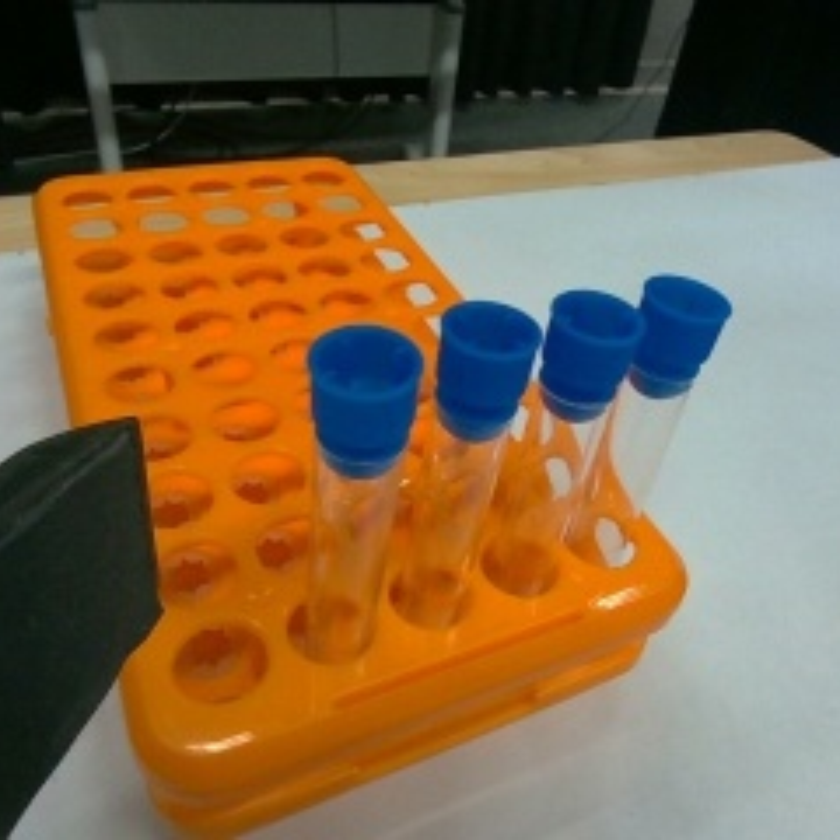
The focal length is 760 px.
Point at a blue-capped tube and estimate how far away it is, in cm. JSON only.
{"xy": [362, 358], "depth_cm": 10.9}
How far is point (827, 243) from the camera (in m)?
0.445
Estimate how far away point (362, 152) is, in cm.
198.9
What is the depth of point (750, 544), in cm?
25.5
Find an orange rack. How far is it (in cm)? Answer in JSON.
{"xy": [211, 260], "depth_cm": 25.5}
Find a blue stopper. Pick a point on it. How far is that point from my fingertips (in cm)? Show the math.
Where the fingertips would meet: at (516, 471), depth ≈ 11.4 cm
Blue stopper: at (593, 337), depth ≈ 12.6 cm
Forward = object depth − fingertip depth = 12.6 − 11.4 = 1.2 cm
Right of the fingertips ≈ 1.4 cm
Down from the fingertips ≈ -2.1 cm
Distance = √(forward² + right² + down²) = √(1.2² + 1.4² + (-2.1)²) = 2.8 cm
